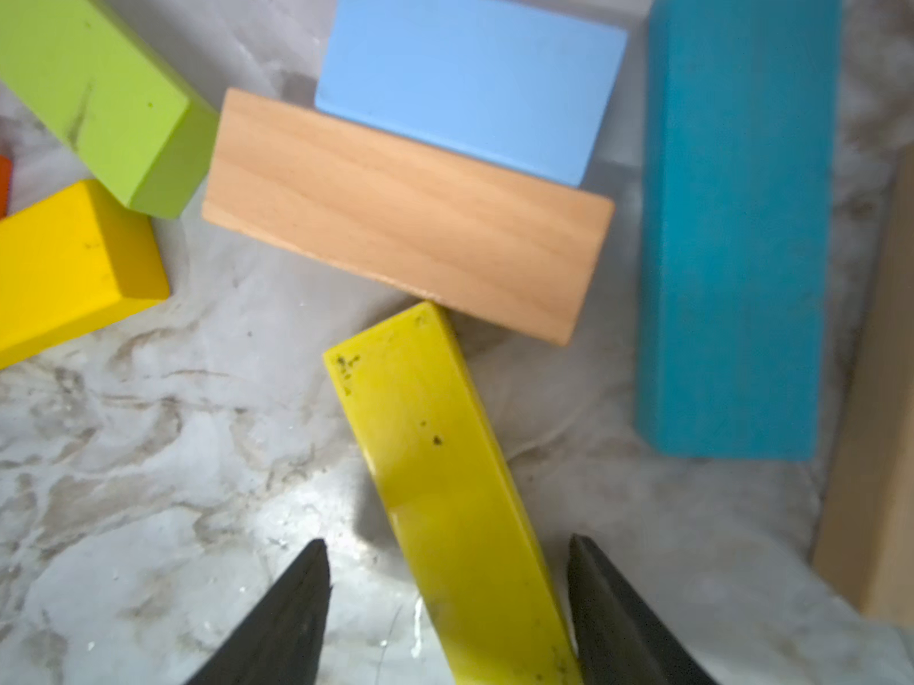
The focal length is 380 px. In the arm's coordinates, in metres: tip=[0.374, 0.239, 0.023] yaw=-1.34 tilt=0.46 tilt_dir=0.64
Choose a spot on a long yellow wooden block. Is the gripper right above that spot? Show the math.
Long yellow wooden block: pixel (399, 374)
Where the gripper would land: (452, 560)
Offset right in the picture ≈ -0.010 m
Offset up in the picture ≈ 0.044 m
Picture right, in the arm's axes = (cos(yaw), sin(yaw)) = (cos(-1.34), sin(-1.34)) = (0.229, -0.973)
Picture up, in the arm's axes = (-sin(yaw), cos(yaw)) = (0.973, 0.229)
Move = offset right × picture right + offset up × picture up = -0.010 × (0.229, -0.973) + 0.044 × (0.973, 0.229) = (0.041, 0.020) m
Target = tip + move = (0.374, 0.239) + (0.041, 0.020) = (0.415, 0.259) m
Length of the move = √(0.041² + 0.020²) = 0.046 m
Lined up (within 0.02 m)? 0.046 ≥ 0.02, so no
